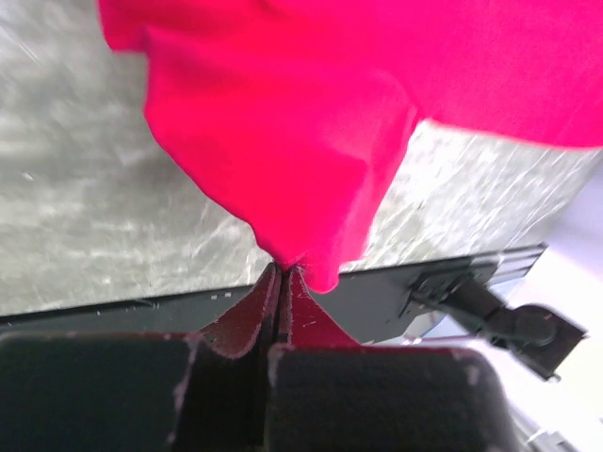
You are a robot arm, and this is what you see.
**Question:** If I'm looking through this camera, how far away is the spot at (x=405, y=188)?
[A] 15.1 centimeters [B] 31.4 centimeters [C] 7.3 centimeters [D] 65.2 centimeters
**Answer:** B

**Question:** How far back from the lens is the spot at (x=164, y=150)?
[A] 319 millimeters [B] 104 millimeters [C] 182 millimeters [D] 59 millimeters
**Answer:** C

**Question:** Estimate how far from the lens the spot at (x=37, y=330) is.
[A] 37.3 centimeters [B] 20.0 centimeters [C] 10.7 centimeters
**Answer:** B

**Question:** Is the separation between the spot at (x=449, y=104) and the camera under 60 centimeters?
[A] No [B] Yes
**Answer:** B

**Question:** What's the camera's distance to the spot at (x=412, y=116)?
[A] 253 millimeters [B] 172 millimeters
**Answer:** A

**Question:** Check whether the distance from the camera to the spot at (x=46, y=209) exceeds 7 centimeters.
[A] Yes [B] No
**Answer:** A

